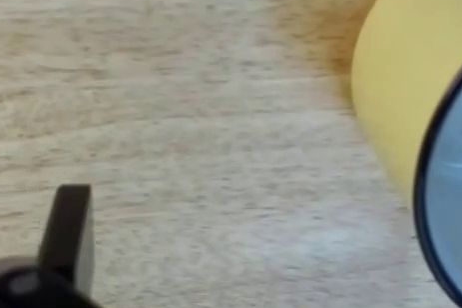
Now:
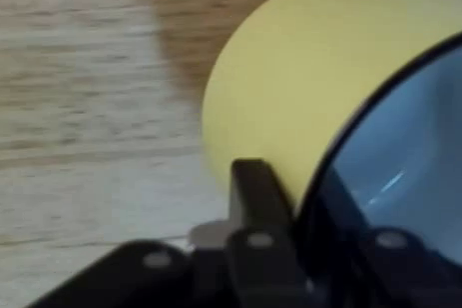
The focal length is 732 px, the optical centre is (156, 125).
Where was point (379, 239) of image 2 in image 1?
on the gripper
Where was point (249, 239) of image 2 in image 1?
on the gripper
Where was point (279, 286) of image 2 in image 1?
on the gripper
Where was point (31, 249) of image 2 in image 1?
out of view
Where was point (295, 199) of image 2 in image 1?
on the gripper
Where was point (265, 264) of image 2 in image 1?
on the gripper
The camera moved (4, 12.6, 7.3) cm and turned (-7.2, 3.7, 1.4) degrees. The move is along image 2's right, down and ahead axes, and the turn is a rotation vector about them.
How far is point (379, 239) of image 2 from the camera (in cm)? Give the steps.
Match in image 1: it moves with the camera, so can't triangulate
Depth ≈ 12.9 cm
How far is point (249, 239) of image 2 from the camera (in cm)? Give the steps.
Match in image 1: it moves with the camera, so can't triangulate
Depth ≈ 12.8 cm
